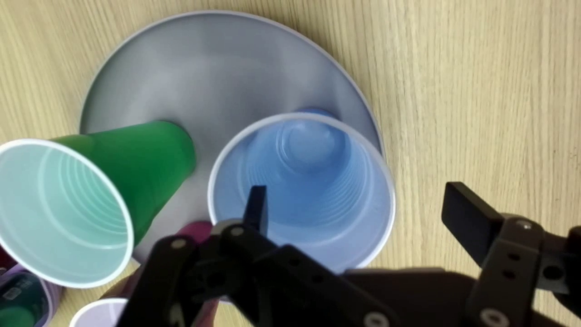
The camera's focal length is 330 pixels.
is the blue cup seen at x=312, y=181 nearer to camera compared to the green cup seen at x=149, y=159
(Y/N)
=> N
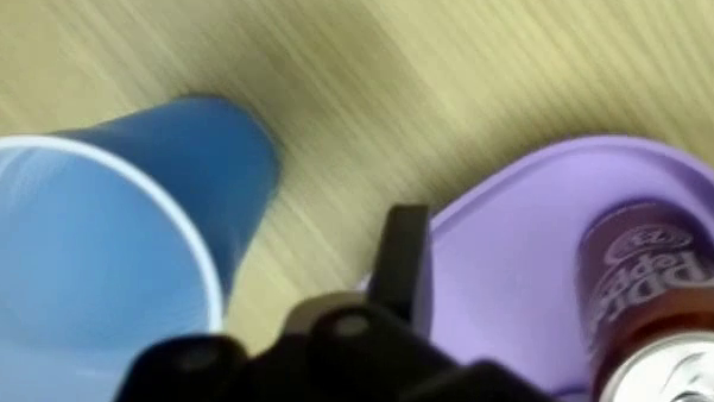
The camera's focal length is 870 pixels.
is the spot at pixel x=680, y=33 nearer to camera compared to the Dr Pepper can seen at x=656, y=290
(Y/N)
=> N
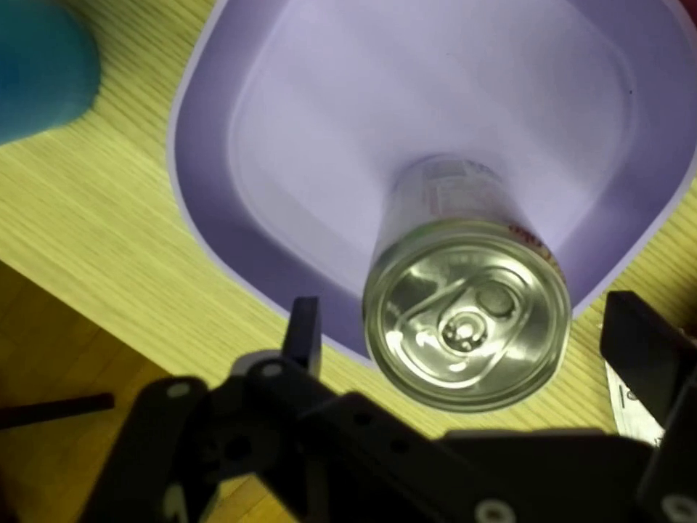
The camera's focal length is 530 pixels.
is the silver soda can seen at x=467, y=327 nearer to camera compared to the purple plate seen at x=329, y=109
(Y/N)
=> Y
